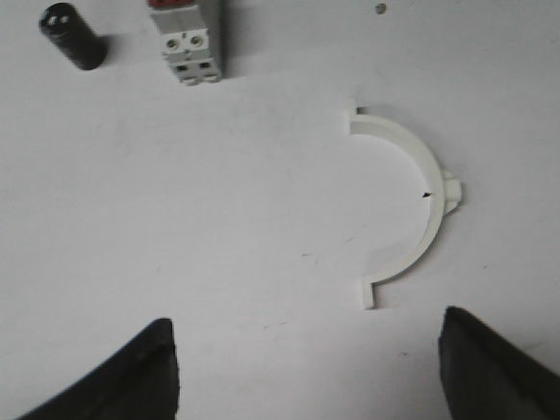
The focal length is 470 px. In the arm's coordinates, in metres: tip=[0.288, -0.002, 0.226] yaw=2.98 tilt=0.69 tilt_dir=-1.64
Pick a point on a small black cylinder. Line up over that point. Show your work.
Small black cylinder: pixel (64, 28)
Going straight down, the gripper lands at: (340, 368)
Offset right in the picture: about -0.192 m
Offset up in the picture: about 0.243 m
Picture right, in the arm's axes = (cos(yaw), sin(yaw)) = (cos(2.98), sin(2.98)) = (-0.987, 0.161)
Picture up, in the arm's axes = (-sin(yaw), cos(yaw)) = (-0.161, -0.987)
Move = offset right * picture right + offset up * picture up = -0.192 * (-0.987, 0.161) + 0.243 * (-0.161, -0.987) = (0.150, -0.271) m
New position = tip + move = (0.288, -0.002) + (0.150, -0.271) = (0.438, -0.273) m
Distance to move = sqrt(0.150^2 + (-0.271)^2) = 0.310 m
Lined up before moving (within 0.02 m)? 0.310 >= 0.02, so no
